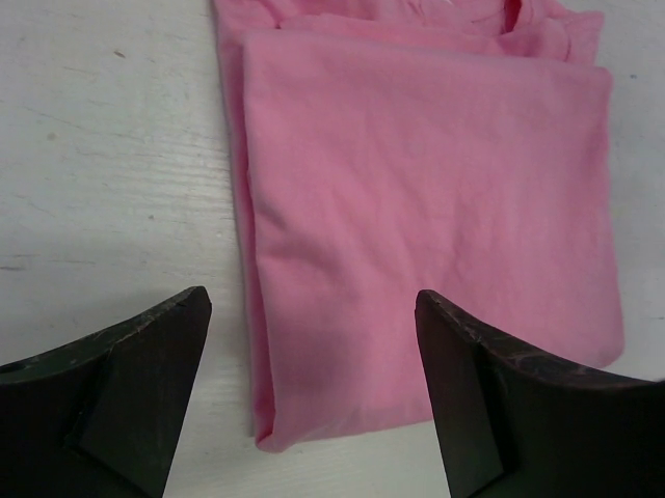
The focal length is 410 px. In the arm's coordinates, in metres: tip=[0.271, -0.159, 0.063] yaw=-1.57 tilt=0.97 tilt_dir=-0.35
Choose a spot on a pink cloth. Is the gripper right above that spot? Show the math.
Pink cloth: at (419, 140)
Where the gripper would land: (284, 292)
Offset right in the image ≈ 0.067 m
Offset up in the image ≈ 0.072 m
Image right, in the arm's axes = (cos(yaw), sin(yaw)) = (cos(-1.57), sin(-1.57)) = (0.001, -1.000)
Image up, in the arm's axes = (-sin(yaw), cos(yaw)) = (1.000, 0.001)
Move = offset right × image right + offset up × image up = 0.067 × (0.001, -1.000) + 0.072 × (1.000, 0.001) = (0.072, -0.067) m
Goal = tip + move = (0.271, -0.159) + (0.072, -0.067) = (0.343, -0.226) m
Length of the move = √(0.072² + (-0.067)²) = 0.098 m
Lined up (within 0.02 m)? 0.098 ≥ 0.02, so no
